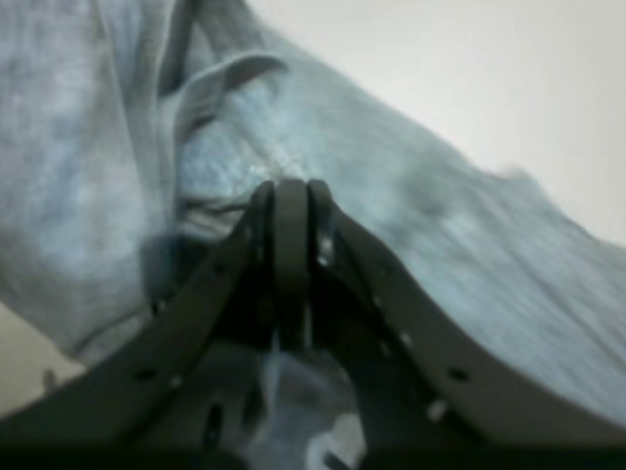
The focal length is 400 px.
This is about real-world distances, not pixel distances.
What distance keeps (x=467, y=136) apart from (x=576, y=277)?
3.11 inches

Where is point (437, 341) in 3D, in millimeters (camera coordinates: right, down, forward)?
(20, 17, 63)

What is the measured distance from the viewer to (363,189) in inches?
6.61

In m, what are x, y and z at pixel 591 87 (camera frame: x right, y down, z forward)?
(0.126, -0.067, 0.175)

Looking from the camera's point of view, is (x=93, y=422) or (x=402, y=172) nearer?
(x=93, y=422)

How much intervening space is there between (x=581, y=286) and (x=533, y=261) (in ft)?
0.083

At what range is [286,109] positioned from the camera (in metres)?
0.165

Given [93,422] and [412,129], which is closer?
[93,422]

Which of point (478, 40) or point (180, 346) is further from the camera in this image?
point (478, 40)

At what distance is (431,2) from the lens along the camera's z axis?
171 mm

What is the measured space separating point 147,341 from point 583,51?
20.8 centimetres

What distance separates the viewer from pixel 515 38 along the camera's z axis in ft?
0.568

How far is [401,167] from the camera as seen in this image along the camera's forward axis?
169mm

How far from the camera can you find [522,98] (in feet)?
0.576

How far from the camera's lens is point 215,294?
77 millimetres

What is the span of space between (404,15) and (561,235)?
0.119 m

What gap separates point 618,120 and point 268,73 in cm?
15.8

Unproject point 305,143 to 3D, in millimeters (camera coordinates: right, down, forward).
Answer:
(-3, -37, 165)

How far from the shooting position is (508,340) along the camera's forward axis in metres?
0.172

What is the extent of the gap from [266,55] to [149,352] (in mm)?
136

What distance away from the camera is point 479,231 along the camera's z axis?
0.171m
